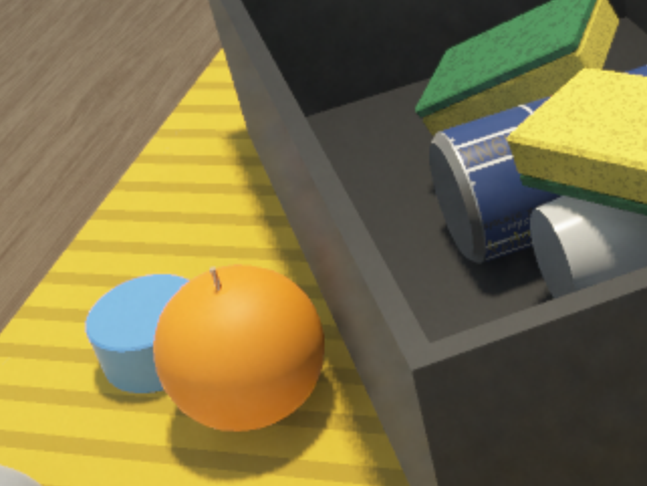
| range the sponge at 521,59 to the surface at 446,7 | 15.0 cm |
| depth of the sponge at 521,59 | 56.6 cm |
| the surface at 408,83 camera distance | 72.6 cm |
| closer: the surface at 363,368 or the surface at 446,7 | The surface at 363,368 |
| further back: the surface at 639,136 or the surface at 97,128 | The surface at 97,128 |
